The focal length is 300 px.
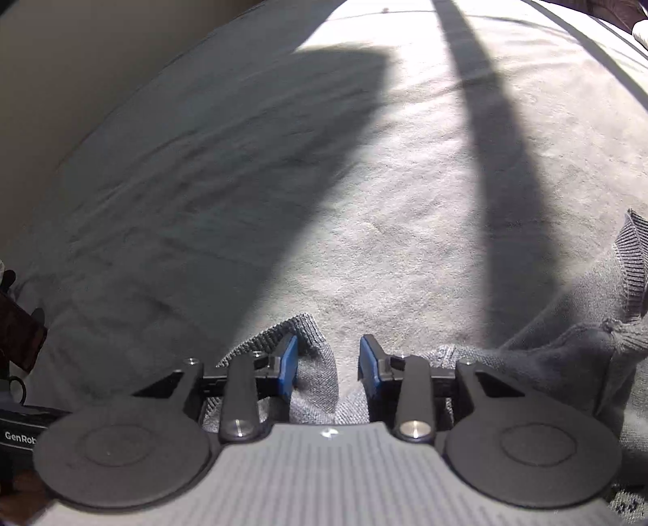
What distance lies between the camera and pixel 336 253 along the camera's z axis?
198 mm

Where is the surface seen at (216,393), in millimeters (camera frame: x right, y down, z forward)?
(-35, 39, 84)

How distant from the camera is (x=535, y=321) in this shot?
0.138m

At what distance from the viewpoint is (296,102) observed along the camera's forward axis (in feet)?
1.052

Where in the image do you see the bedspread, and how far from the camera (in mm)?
[324, 182], 237 mm

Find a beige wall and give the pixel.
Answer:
[61, 60]

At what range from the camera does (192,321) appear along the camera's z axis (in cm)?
20.1

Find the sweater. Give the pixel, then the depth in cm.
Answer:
(316, 372), 14.1 cm

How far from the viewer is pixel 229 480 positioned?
0.040 metres

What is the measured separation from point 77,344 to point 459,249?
0.358 m

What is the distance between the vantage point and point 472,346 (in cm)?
14.5

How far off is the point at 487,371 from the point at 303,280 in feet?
0.444

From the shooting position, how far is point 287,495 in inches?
1.47

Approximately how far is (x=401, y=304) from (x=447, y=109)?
0.213 meters

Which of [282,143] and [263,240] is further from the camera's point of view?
[282,143]

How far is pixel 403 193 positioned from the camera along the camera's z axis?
21.0 centimetres

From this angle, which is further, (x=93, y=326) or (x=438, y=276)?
(x=93, y=326)

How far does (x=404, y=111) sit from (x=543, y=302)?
8.63 inches

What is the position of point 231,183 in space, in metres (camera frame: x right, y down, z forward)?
(-0.091, -0.082, 0.269)

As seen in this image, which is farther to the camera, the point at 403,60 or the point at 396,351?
the point at 403,60
